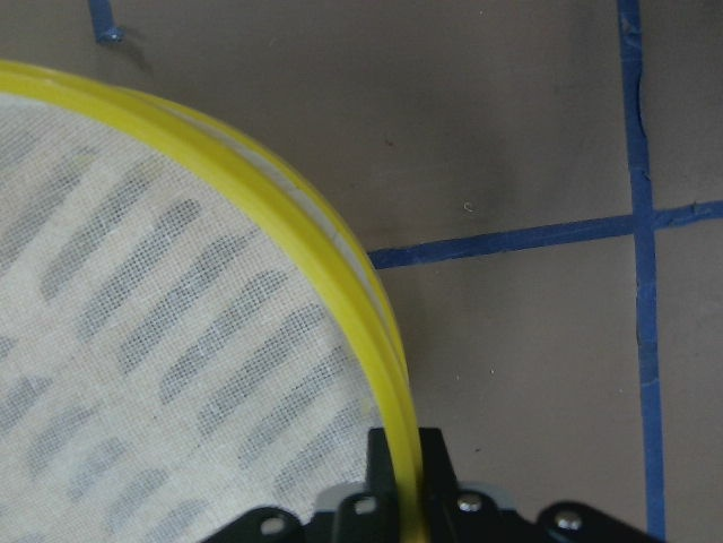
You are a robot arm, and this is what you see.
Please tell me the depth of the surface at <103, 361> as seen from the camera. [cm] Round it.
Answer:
16 cm
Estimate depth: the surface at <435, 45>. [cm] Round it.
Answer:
24 cm
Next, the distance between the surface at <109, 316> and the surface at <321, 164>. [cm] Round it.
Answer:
12 cm
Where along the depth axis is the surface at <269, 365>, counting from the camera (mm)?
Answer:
159 mm
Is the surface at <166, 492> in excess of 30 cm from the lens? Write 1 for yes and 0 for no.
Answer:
0
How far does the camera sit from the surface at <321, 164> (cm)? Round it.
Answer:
25 cm
